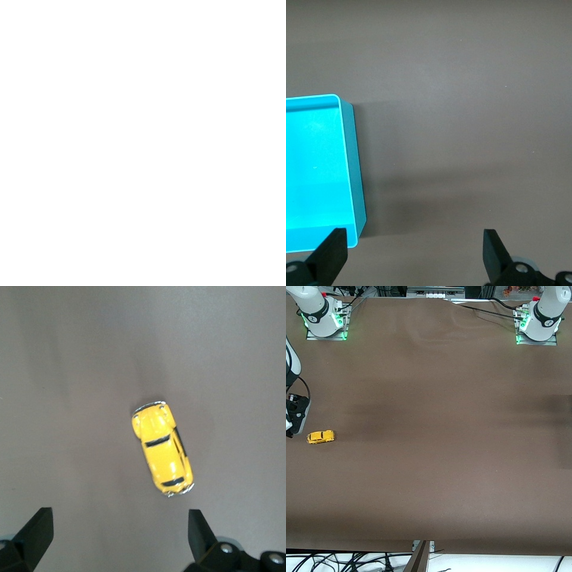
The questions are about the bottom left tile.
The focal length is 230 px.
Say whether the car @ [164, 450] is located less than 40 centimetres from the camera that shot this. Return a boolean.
True
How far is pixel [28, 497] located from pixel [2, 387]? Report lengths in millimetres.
It comes to 152 millimetres.
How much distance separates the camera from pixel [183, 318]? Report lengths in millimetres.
Approximately 256 millimetres.
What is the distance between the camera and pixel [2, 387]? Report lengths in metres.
The camera is 0.293 metres from pixel [2, 387].
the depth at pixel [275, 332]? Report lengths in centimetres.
Approximately 24.7 centimetres.
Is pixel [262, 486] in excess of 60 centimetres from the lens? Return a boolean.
False
